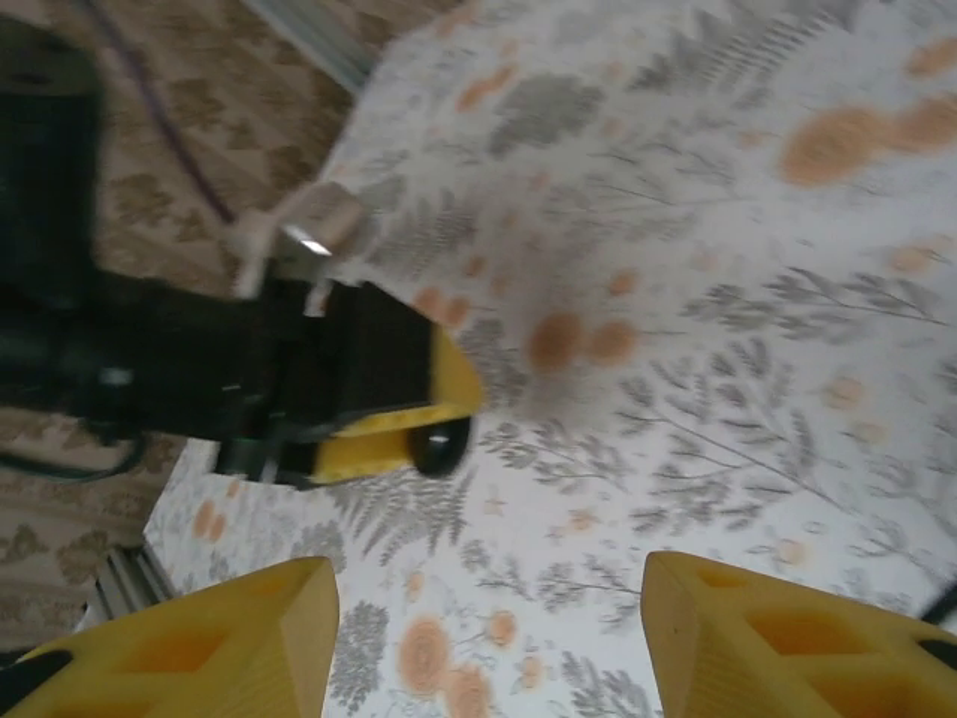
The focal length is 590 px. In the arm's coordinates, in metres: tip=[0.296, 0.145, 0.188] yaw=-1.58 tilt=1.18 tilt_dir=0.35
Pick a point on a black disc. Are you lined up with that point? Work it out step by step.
Black disc: at (437, 445)
Spot straight below the gripper: (818, 672)
Offset right in the image ≈ -0.100 m
Offset up in the image ≈ 0.090 m
Image right, in the arm's axes = (cos(yaw), sin(yaw)) = (cos(-1.58), sin(-1.58)) = (-0.009, -1.000)
Image up, in the arm's axes = (-sin(yaw), cos(yaw)) = (1.000, -0.009)
Move = offset right · image right + offset up · image up = -0.100 · (-0.009, -1.000) + 0.090 · (1.000, -0.009) = (0.091, 0.099) m
Target = tip + move = (0.296, 0.145) + (0.091, 0.099) = (0.387, 0.244) m
Length of the move = √(0.091² + 0.099²) = 0.134 m
Lined up (within 0.02 m)? 0.134 ≥ 0.02, so no
